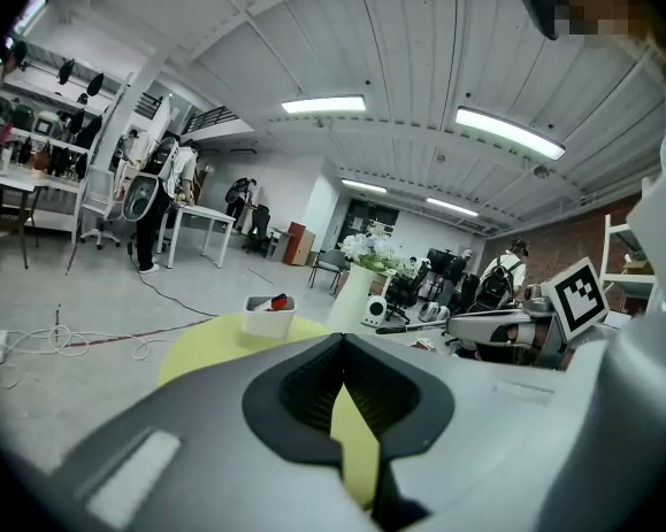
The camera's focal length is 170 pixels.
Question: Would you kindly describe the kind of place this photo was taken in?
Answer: A large indoor workshop or lab.

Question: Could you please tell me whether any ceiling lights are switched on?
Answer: Yes, several are on.

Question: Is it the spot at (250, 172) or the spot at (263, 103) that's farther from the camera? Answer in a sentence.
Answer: As for the spot at (250, 172) and the spot at (263, 103), the farther away is the spot at (250, 172).

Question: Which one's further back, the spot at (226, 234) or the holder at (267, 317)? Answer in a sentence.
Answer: Seen from the camera, of the spot at (226, 234) and the holder at (267, 317) the further one is the spot at (226, 234).

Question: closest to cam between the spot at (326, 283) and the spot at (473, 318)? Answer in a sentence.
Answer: Comparing how far the spot at (326, 283) and the spot at (473, 318) are from the camera, the nearer is the spot at (473, 318).

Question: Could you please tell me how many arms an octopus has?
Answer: An octopus has eight arms.

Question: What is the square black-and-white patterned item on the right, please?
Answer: A fiducial marker tag.

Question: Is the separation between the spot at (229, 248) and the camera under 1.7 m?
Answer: No.

